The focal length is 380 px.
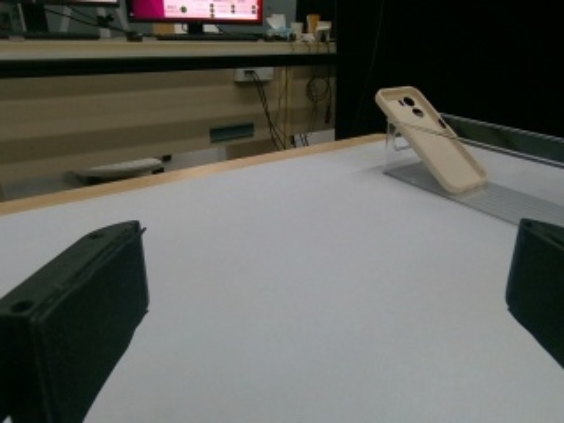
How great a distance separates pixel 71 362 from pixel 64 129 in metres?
1.455

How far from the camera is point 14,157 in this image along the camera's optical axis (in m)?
1.247

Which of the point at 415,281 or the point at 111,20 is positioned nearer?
the point at 415,281

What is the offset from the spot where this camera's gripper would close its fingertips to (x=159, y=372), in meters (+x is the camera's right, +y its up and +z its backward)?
(-0.079, -0.083, -0.098)

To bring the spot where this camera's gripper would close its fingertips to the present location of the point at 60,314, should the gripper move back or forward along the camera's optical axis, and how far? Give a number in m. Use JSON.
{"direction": "back", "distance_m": 0.055}

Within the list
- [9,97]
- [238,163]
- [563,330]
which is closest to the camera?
[563,330]

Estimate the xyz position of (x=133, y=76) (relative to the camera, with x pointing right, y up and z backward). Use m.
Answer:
(-0.529, 0.479, -1.349)

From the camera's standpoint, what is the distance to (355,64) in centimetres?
148.5

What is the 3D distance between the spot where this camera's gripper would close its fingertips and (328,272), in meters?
0.196

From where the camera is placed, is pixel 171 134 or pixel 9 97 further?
pixel 171 134

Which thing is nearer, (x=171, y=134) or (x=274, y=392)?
(x=274, y=392)

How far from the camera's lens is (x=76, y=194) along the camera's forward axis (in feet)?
1.579

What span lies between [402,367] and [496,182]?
345mm

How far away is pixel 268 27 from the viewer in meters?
1.850

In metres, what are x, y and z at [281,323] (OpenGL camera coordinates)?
(-0.001, -0.073, -0.248)

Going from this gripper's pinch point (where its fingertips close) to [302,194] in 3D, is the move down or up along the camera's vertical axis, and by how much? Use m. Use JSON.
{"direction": "up", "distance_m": 0.026}

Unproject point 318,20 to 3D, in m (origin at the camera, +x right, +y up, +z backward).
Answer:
(0.177, 0.941, -1.866)

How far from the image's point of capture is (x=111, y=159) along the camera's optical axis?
1425mm

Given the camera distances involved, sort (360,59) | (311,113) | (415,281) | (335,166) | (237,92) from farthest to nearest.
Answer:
(311,113) > (237,92) > (360,59) > (335,166) > (415,281)

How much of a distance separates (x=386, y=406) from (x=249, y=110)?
5.202ft

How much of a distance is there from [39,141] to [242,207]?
1.176m

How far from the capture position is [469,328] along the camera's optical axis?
245mm

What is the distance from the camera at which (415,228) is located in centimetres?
37.2

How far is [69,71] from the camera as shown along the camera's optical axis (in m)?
0.975

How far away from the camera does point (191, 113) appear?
1528 mm

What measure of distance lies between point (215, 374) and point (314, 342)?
6.2 cm

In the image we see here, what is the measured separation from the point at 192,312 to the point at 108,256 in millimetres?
194
